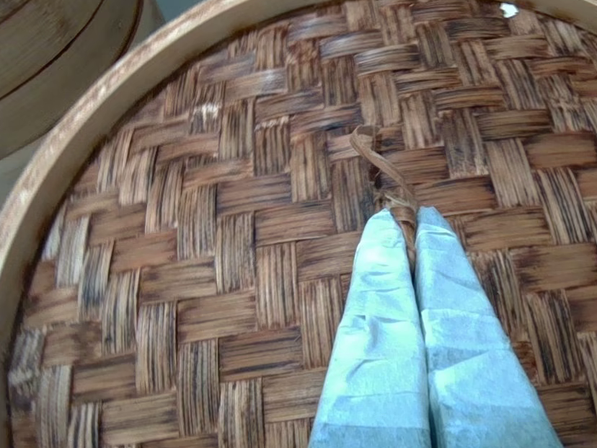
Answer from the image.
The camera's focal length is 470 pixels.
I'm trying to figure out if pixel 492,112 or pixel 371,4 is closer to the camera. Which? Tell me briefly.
Pixel 492,112, I think.

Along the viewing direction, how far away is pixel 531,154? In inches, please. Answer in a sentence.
It's 6.6 inches away.

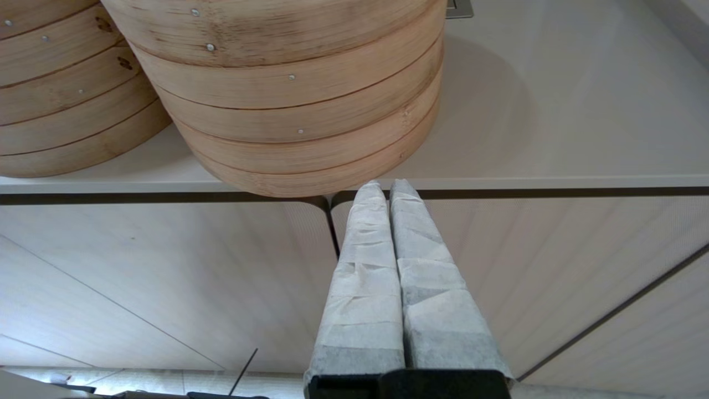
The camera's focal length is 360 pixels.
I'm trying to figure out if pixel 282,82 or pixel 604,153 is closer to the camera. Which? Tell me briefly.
Pixel 282,82, I think.

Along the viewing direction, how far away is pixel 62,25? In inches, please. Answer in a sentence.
It's 11.4 inches away.

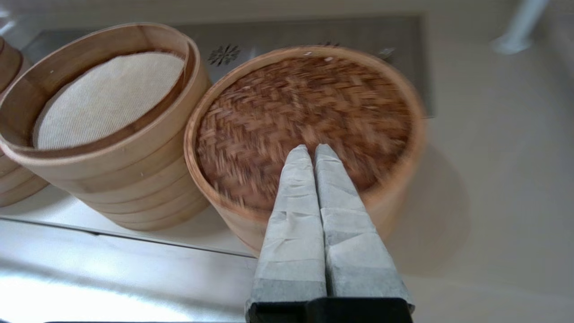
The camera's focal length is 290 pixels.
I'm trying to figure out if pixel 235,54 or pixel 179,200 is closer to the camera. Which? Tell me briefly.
Pixel 179,200, I think.

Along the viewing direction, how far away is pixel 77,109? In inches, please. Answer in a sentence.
It's 16.9 inches away.

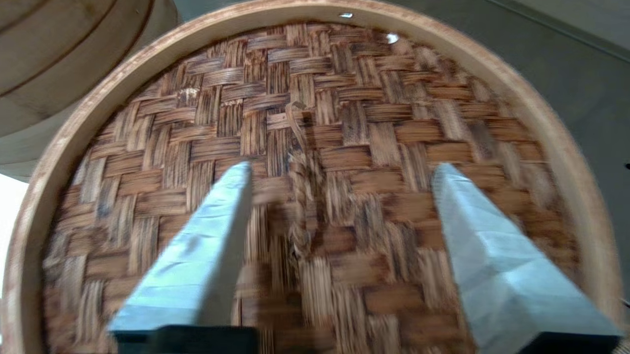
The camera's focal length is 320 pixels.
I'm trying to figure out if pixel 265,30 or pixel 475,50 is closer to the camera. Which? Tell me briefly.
Pixel 475,50, I think.

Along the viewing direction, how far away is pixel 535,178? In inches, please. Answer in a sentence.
It's 5.9 inches away.

